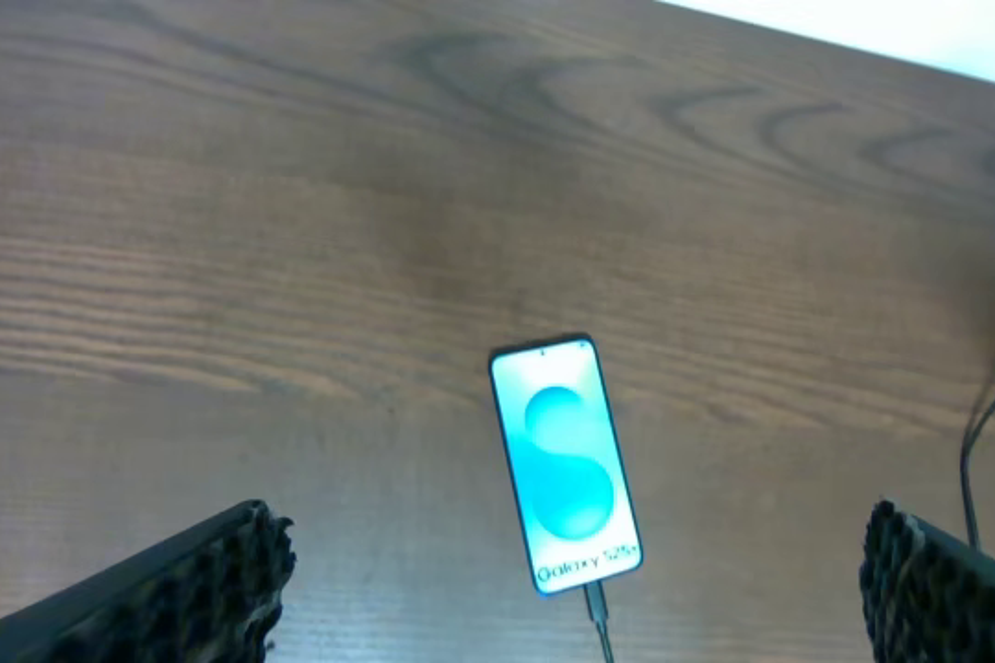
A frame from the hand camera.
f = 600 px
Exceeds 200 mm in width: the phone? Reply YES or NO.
NO.

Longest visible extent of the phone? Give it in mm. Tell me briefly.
Maybe 160 mm.

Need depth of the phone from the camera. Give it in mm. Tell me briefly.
Depth: 390 mm.

